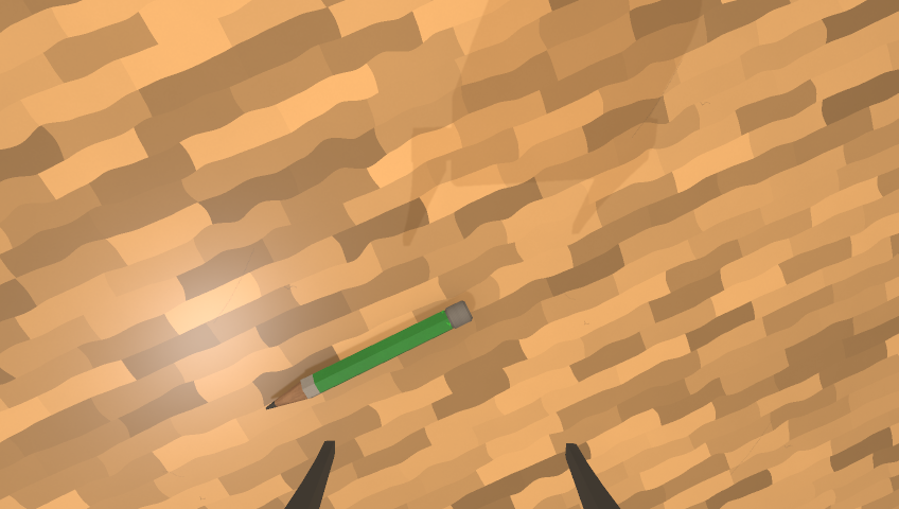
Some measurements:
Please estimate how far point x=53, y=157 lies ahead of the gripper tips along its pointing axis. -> roughly 65 mm
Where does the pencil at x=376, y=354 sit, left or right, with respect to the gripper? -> left
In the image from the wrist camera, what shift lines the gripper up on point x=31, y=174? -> left by 150 mm, then up by 71 mm
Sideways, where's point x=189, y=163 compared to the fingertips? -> left by 96 mm
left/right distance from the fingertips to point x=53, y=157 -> left by 142 mm
